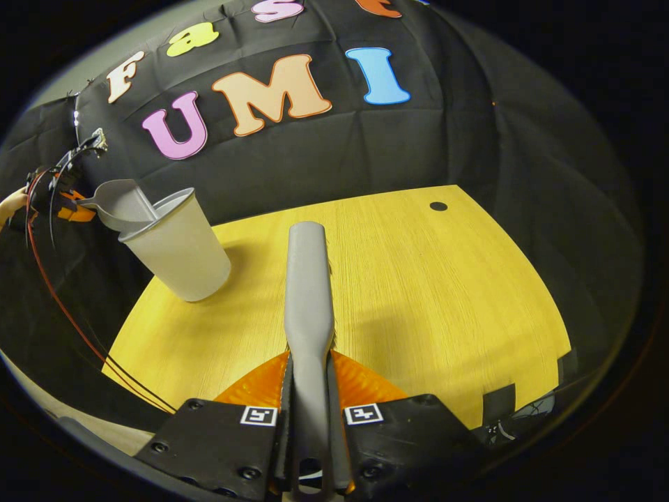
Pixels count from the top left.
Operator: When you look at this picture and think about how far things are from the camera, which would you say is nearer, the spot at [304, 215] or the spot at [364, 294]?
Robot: The spot at [364, 294].
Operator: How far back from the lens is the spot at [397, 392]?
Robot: Around 0.083 m.
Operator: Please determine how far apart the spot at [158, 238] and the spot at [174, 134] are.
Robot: Around 0.687 m.
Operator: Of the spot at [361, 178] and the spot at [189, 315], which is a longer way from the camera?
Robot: The spot at [361, 178].
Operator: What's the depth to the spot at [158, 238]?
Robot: Around 0.359 m.
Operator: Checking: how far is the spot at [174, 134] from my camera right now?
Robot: Around 0.647 m.
